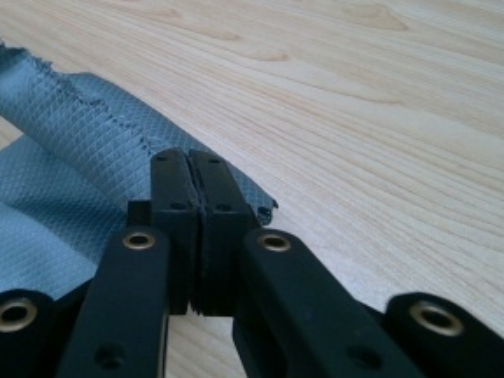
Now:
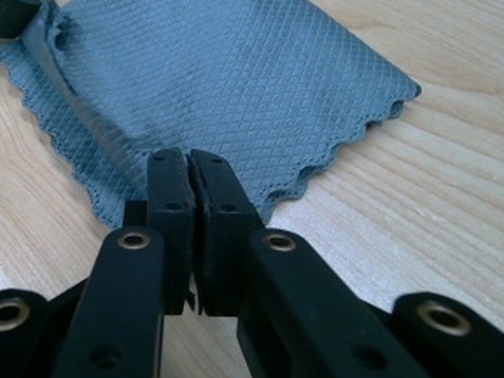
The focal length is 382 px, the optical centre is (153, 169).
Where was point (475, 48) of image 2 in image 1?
[288, 199]
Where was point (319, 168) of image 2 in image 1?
hidden
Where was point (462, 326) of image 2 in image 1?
on the gripper
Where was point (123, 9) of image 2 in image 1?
out of view
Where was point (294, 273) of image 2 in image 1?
on the gripper
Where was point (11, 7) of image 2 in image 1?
moved
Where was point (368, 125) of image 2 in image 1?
hidden
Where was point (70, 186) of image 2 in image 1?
out of view
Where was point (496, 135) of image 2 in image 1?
hidden
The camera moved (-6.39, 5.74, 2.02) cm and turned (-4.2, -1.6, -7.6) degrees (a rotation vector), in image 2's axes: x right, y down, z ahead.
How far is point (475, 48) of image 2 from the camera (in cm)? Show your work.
Match in image 1: (288, 199)
Lens distortion: small
With the camera's turn undone = (288, 199) rotated by (4.2, 1.6, 7.6) degrees = (296, 190)
Shift in x = 296 - 475 = -179 px
Pixels from centre = 296 - 153 = 143 px
Depth = (focal length * move right - pixels from centre * move ahead) / shift = (382 * (-6.39) - 143 * 2.02) / (-179) = (-2440.98 - 288.86) / (-179) = -2729.84 / (-179) = 15.3 cm
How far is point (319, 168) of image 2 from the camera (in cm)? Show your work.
Match in image 1: hidden, so can't triangulate
Depth: about 11.2 cm
